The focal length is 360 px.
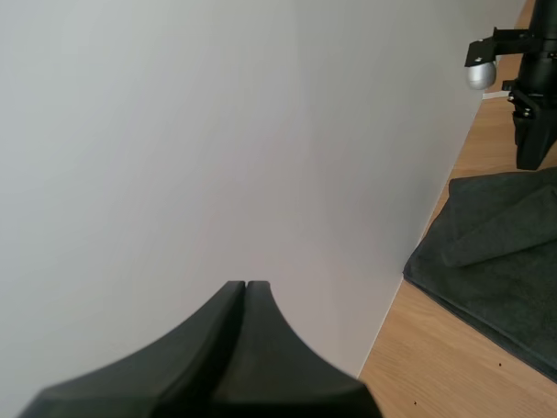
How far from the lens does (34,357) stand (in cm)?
39.6

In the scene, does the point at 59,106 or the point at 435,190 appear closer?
the point at 59,106

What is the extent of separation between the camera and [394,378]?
0.538 meters

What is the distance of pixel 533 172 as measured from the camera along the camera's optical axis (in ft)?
1.588

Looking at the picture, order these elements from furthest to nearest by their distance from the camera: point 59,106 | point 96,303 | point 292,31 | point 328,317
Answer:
point 328,317, point 292,31, point 96,303, point 59,106

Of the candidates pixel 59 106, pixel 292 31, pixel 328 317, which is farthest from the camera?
pixel 328 317

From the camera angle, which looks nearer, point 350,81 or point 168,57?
point 168,57

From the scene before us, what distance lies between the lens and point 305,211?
51.2 centimetres

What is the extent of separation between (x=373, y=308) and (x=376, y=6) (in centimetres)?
46.8

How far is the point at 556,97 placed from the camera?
36.8 cm

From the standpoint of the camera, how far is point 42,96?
0.362 m

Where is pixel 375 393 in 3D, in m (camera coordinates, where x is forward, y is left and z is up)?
(0.553, -0.152, -0.289)

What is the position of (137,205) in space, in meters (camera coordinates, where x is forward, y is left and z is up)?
(0.417, 0.164, 0.004)

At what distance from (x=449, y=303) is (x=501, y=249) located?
10.4 cm

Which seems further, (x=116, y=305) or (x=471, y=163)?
(x=471, y=163)

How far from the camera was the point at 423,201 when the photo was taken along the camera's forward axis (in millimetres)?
601

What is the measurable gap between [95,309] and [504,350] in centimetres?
48.8

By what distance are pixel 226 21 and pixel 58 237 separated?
1.029 feet

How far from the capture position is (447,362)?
0.477m

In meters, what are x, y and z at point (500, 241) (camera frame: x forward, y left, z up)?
(0.482, -0.306, -0.044)

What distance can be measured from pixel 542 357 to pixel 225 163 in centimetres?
42.5

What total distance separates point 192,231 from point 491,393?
1.343ft

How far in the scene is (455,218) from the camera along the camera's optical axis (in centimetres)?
56.4
